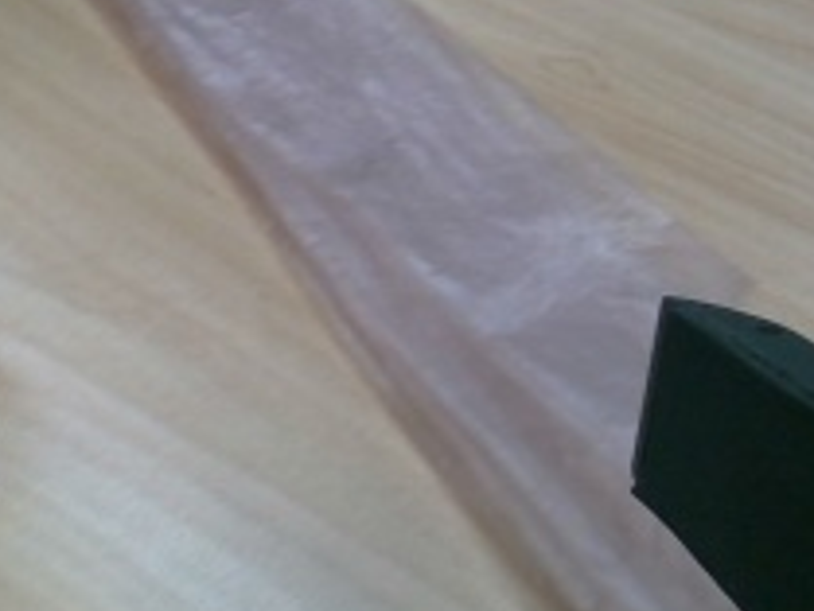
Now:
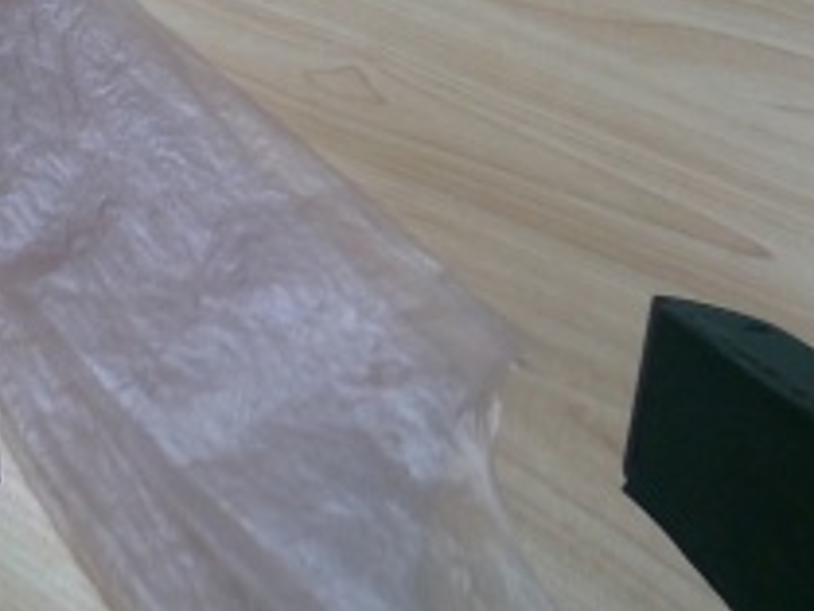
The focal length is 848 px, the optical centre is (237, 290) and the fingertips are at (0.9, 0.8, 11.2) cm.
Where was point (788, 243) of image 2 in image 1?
out of view
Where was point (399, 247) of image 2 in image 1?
[637, 200]
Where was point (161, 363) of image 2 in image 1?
[459, 261]
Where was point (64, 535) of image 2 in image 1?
[380, 388]
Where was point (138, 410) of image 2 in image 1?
[448, 291]
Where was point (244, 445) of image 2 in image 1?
[535, 326]
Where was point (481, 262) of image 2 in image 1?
[700, 221]
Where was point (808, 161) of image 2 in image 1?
out of view
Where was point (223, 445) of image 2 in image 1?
[515, 327]
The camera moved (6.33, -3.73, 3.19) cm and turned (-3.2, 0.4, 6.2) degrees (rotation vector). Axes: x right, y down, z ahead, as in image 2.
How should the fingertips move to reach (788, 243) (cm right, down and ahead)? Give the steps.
Match in image 1: out of view, so can't triangulate
Depth by eye ≈ 18.6 cm
Right of the camera = (x − centre x) × depth ÷ focal length = (788 − 237) × 18.6 ÷ 848 = 12.1 cm
Down from the camera = (y − centre y) × depth ÷ focal length = (243 − 290) × 18.6 ÷ 848 = -1.0 cm
Offset = (right, down, depth) − fingertips = (12.1, -1.0, 18.6) − (0.9, 0.8, 11.2) = (11.2, -1.8, 7.4) cm
Between the fingers? no
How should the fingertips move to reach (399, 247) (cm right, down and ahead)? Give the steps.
Match in image 1: (637, 200)
Lens distortion: small
Corrected for the turn = (637, 200) rotated by (3.2, -0.4, -6.2) degrees = (619, 109)
Parallax in x = 619 − 399 = 220 px
Pixels from centre = 619 − 237 = 382 px
Depth = (focal length × move right − pixels from centre × move ahead) ÷ parallax = (848 × 6.33 − 382 × 3.19) ÷ 220 = (5367.84 − 1218.58) ÷ 220 = 4149.26 ÷ 220 = 18.9 cm
Right of the camera = (x − centre x) × depth ÷ focal length = (399 − 237) × 18.9 ÷ 848 = 3.6 cm
Down from the camera = (y − centre y) × depth ÷ focal length = (247 − 290) × 18.9 ÷ 848 = -1.0 cm
Offset = (right, down, depth) − fingertips = (3.6, -1.0, 18.9) − (0.9, 0.8, 11.2) = (2.7, -1.8, 7.7) cm
Between the fingers? no
